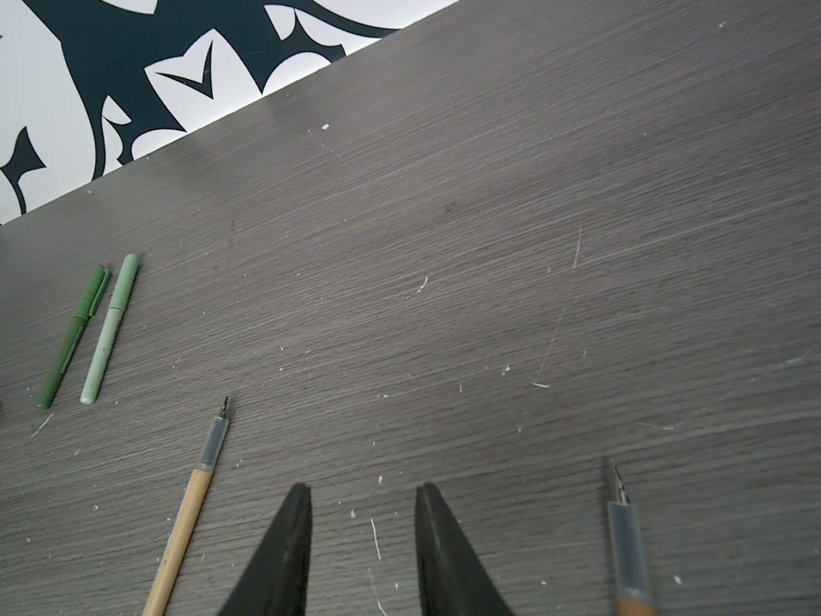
**If a grayscale depth render shows close things white and distant things black, which would be blacker, the tan pen near (186, 521) or the orange-brown pen near (628, 551)?**
the tan pen

**From the camera's view, to which side is the tan pen near (186, 521) displaced from the gripper, left or right?**
left

**If a scanner read the photo column by column starting from the left, which would it reach first: the orange-brown pen near (628, 551) or the tan pen near (186, 521)?**
the tan pen

